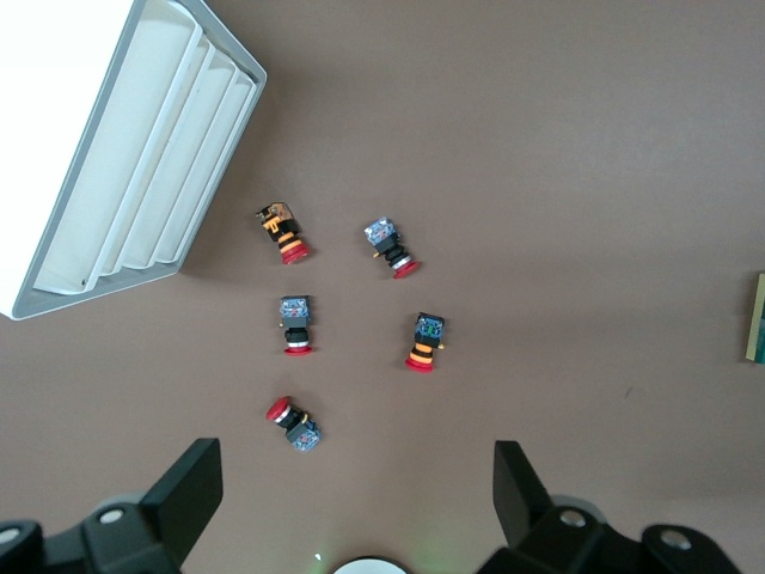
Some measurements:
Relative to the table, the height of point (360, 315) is 0.000m.
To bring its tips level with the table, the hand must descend 0.464m.
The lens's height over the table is 0.615m.
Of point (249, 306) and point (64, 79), point (64, 79) is higher.
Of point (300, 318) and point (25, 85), point (25, 85) is higher.
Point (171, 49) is 0.214m above the table.
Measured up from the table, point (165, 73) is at 0.211m.
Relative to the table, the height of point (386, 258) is 0.025m.
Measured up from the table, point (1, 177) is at 0.280m.
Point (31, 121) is 0.281m above the table.
